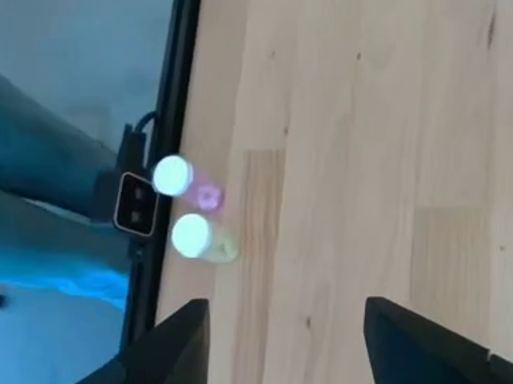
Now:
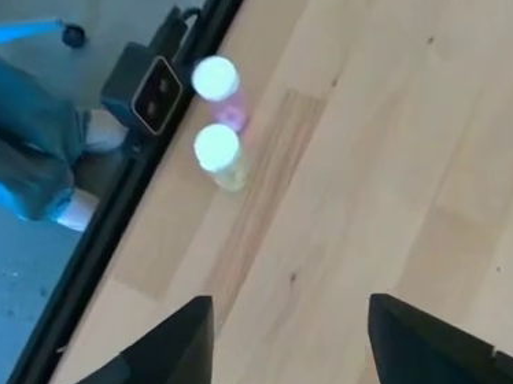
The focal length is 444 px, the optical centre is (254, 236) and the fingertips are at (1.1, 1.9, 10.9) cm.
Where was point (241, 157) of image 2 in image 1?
[220, 232]
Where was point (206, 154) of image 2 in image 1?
[184, 244]
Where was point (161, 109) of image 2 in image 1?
[145, 213]
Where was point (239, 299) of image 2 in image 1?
[267, 359]
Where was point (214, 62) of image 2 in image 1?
[167, 162]
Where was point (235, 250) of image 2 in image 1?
[249, 314]
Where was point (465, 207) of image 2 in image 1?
[448, 199]
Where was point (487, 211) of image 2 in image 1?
[471, 195]
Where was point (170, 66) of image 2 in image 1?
[139, 175]
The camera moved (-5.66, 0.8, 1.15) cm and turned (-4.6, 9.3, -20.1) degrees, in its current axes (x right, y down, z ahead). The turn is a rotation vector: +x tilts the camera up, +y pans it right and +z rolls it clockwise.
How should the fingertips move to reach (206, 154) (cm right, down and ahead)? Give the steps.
Match in image 1: (184, 244)
Lens distortion: small
Without the rotation = (184, 244) rotated by (4.6, -9.3, 20.1) degrees = (117, 170)
Parallax in x = 117 − 206 = -89 px
Pixels from centre = 117 − 254 = -137 px
Depth = (focal length × move right − pixels from centre × move ahead) / parallax = (444 × (-5.66) − (-137) × 1.15) / (-89) = (-2513.04 − (-157.55)) / (-89) = -2355.49 / (-89) = 26.5 cm
Right of the camera = (x − centre x) × depth / focal length = (206 − 254) × 26.5 / 444 = -2.9 cm
Down from the camera = (y − centre y) × depth / focal length = (154 − 236) × 26.5 / 444 = -4.9 cm
From the fingertips = (right, down, depth) − fingertips = (-2.9, -4.9, 26.5) − (1.1, 1.9, 10.9) = (-4.0, -6.8, 15.6) cm
Between the fingers? no
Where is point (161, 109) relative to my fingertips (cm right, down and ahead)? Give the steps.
Match in image 1: (145, 213)
Lens distortion: small
Without the rotation = (145, 213) rotated by (4.6, -9.3, 20.1) degrees = (87, 124)
Parallax in x = 87 − 161 = -74 px
Pixels from centre = 87 − 254 = -167 px
Depth = (focal length × move right − pixels from centre × move ahead) / parallax = (444 × (-5.66) − (-167) × 1.15) / (-74) = (-2513.04 − (-192.05)) / (-74) = -2320.99 / (-74) = 31.4 cm
Right of the camera = (x − centre x) × depth / focal length = (161 − 254) × 31.4 / 444 = -6.6 cm
Down from the camera = (y − centre y) × depth / focal length = (109 − 236) × 31.4 / 444 = -9.0 cm
From the fingertips = (right, down, depth) − fingertips = (-6.6, -9.0, 31.4) − (1.1, 1.9, 10.9) = (-7.7, -10.9, 20.5) cm
Between the fingers? no
